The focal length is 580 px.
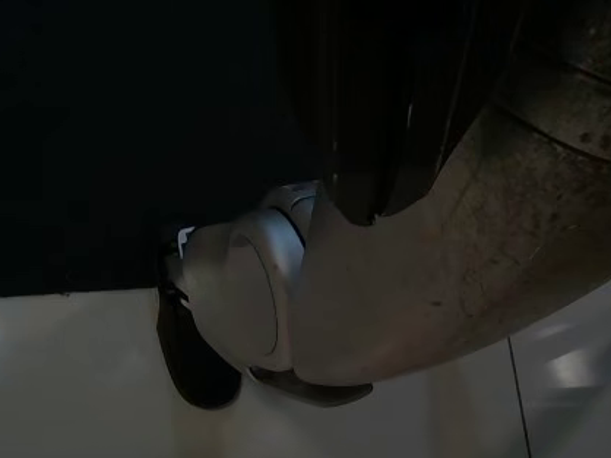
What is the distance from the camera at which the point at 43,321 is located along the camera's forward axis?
51.8 centimetres

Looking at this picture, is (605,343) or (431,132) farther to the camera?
(605,343)

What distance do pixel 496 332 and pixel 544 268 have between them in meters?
0.038

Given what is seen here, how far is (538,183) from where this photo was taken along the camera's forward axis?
0.340 feet

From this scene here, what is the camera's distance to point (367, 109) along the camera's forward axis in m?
0.076

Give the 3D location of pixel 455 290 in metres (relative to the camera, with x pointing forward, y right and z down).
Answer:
(0.136, 0.035, 0.015)

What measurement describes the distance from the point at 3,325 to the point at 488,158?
1.673 ft

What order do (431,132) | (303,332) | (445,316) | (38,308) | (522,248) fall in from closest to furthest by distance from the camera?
(431,132)
(522,248)
(445,316)
(303,332)
(38,308)

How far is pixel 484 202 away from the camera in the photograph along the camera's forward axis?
0.372 feet

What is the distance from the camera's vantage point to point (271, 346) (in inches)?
10.47

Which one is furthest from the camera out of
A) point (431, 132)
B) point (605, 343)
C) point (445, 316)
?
point (605, 343)

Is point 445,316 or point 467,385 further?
point 467,385

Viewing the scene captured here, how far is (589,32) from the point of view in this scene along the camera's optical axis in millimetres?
88

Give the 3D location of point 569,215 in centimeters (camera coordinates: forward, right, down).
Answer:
(10.6, 4.9, -0.2)

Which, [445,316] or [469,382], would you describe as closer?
[445,316]

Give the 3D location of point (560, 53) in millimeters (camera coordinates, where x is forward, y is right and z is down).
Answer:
(91, 39, -27)

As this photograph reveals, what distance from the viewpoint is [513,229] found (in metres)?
0.113

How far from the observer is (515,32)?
0.076 metres

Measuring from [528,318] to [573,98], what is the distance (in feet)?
0.211

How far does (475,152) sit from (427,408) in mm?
554

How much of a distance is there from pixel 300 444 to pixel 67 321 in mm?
247

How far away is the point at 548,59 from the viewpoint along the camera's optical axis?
91 mm

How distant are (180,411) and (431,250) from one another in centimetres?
45.4
